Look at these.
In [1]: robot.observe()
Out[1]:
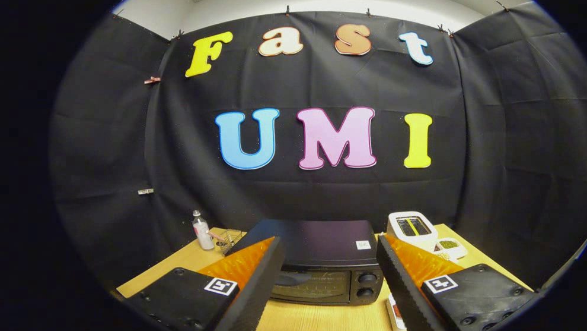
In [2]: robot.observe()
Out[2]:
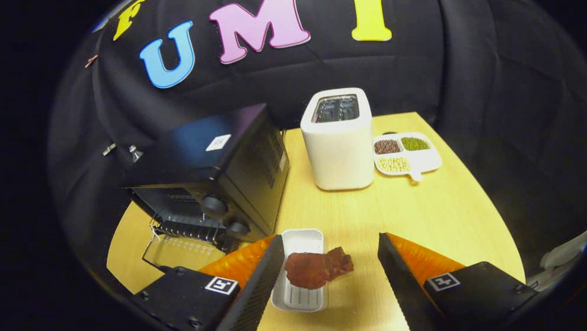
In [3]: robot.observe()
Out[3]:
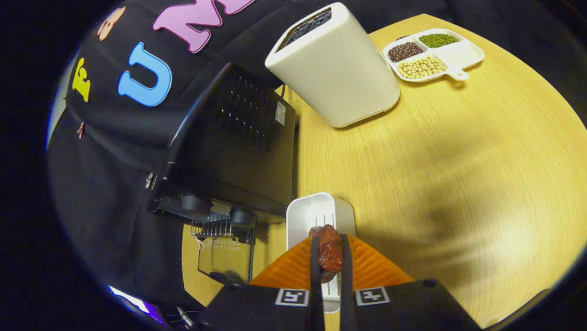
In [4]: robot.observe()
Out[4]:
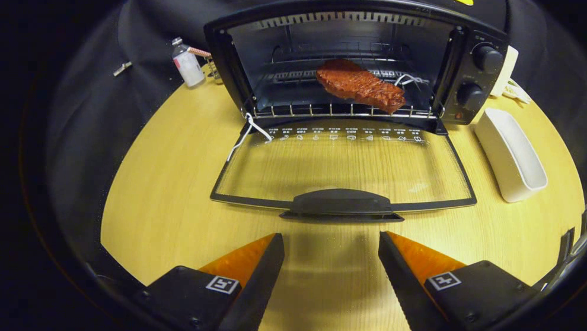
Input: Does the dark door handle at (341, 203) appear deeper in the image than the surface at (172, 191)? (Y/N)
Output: N
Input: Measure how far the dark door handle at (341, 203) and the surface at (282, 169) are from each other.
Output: 8.8 centimeters
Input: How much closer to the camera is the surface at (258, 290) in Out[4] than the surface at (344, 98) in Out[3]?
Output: 13.2 centimeters
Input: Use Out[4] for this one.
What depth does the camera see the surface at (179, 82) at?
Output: 68.6 centimeters
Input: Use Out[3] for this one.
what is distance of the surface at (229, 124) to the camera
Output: 23.5 centimeters
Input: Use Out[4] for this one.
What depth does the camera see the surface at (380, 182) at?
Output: 19.1 centimeters
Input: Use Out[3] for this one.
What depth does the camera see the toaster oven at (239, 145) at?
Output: 23.9 centimeters
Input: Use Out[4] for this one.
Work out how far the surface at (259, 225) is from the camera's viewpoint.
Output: 19.5 centimeters
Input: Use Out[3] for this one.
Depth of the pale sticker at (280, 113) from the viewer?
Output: 32.8 centimeters
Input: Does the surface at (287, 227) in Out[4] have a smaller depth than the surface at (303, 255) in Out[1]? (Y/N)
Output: Y
